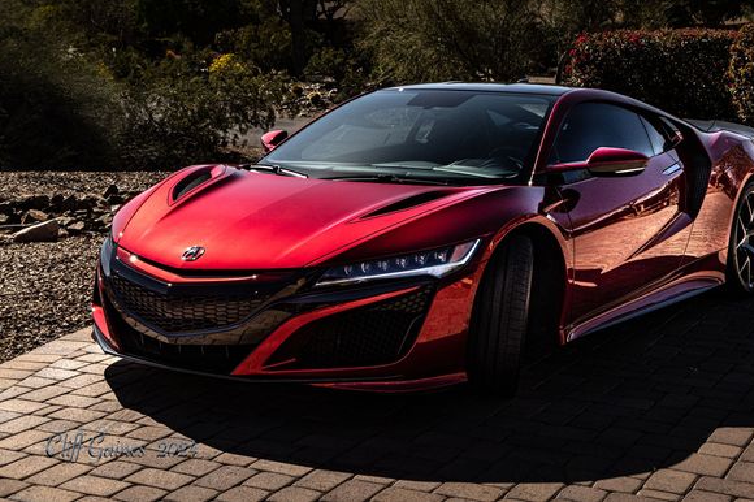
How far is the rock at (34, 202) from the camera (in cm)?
1087.5
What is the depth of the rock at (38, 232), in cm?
921.9
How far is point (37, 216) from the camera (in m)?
10.297
